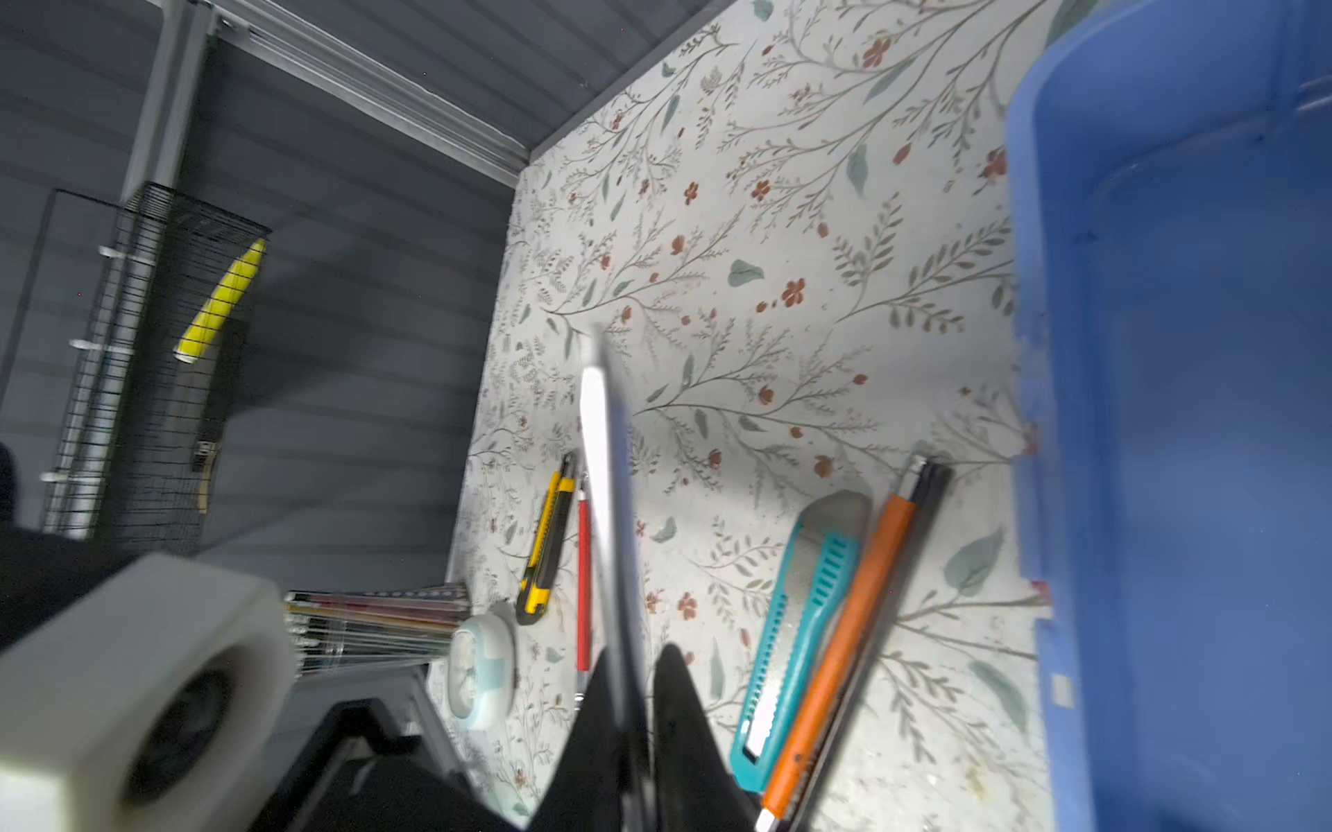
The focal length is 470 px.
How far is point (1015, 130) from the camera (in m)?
0.14
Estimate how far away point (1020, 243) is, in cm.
13.9
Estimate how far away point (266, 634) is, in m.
0.07
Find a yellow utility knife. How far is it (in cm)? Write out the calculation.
Position in the image: (549, 539)
Endpoints: (525, 624), (574, 452)
Size in pixels = √((574 - 525)² + (624 - 452)²) = 179 px
True size ≈ 15.9 cm
Distance from the camera = focal length · true size / size in pixels = 470 · 15.9 / 179 = 41.7 cm
